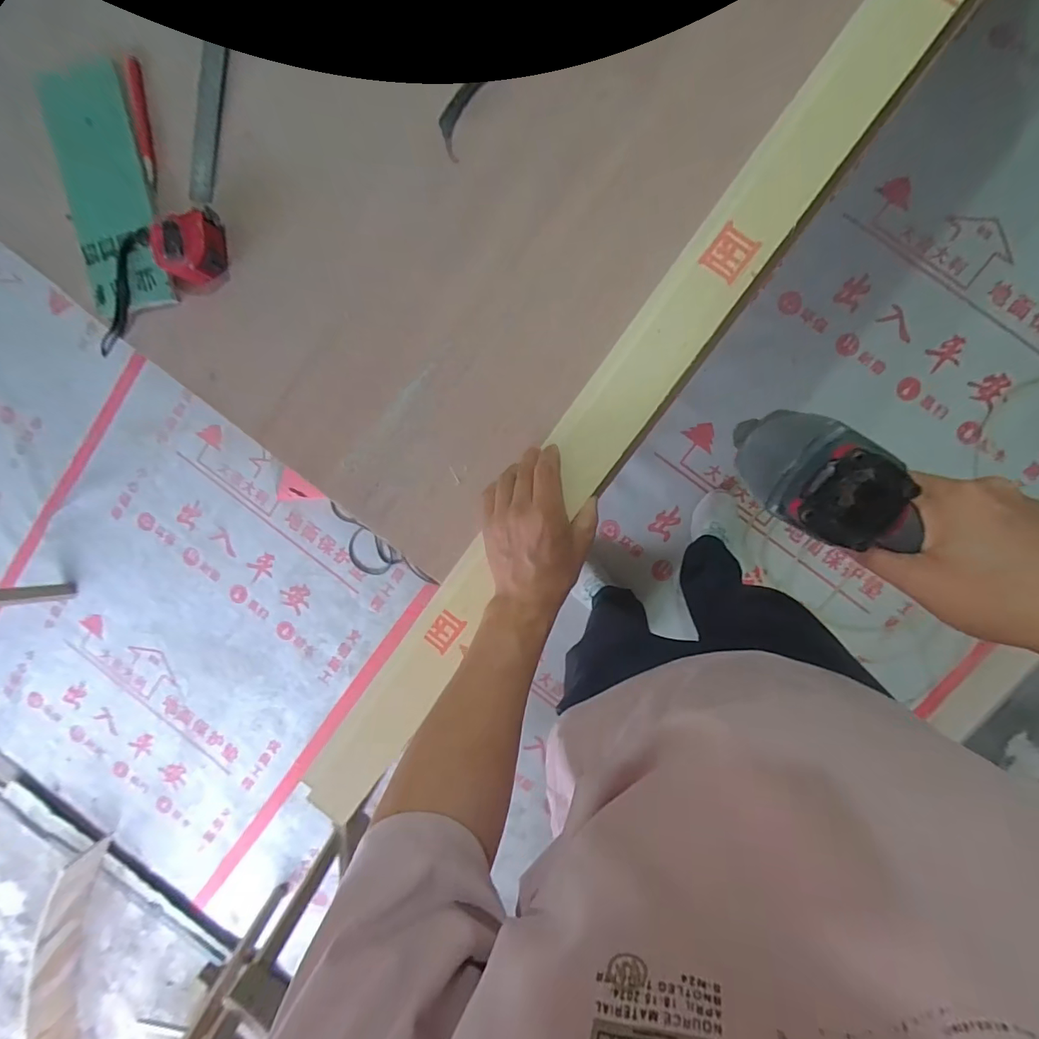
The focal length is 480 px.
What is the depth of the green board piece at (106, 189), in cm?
51.8
